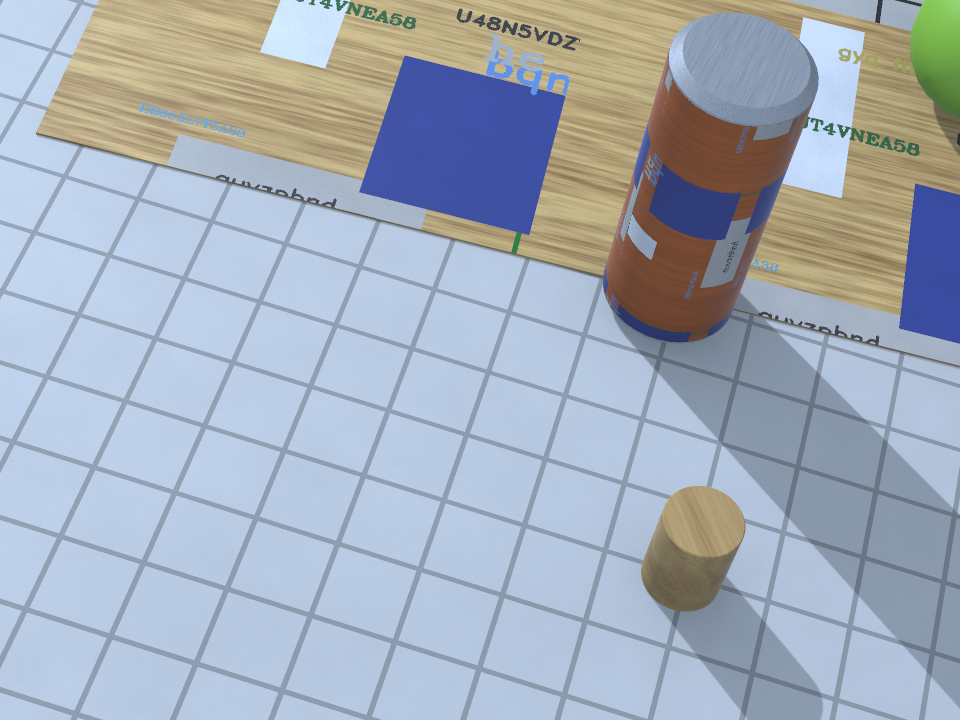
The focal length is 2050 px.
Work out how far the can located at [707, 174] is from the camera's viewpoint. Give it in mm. 718mm from the camera.
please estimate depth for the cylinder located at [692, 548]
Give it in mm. The cylinder located at [692, 548] sits about 703mm away.
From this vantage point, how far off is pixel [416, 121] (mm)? About 852mm.
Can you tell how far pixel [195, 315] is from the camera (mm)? 780mm, roughly.
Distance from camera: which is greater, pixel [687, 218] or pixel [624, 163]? That would be pixel [624, 163].
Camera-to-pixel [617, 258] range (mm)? About 785mm.
